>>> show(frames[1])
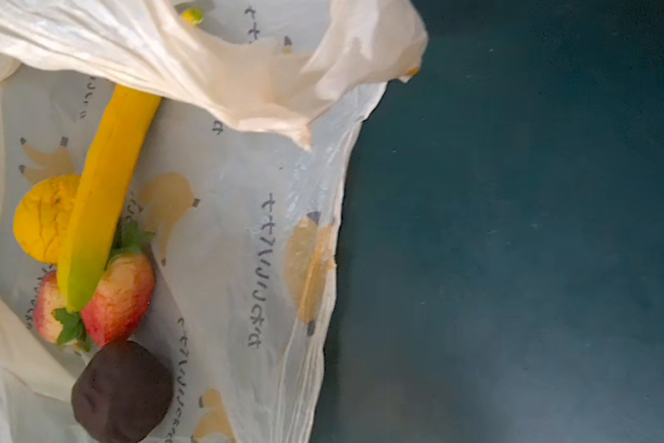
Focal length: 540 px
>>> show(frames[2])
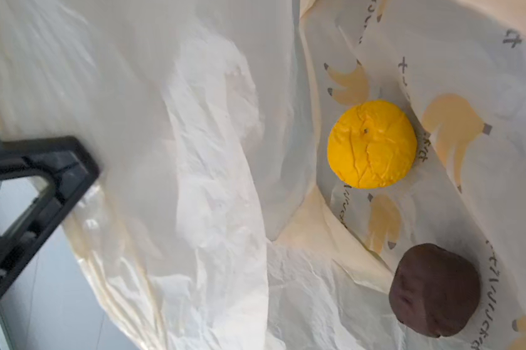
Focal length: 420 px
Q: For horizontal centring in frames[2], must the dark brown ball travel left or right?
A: left
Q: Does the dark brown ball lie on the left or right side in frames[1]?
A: left
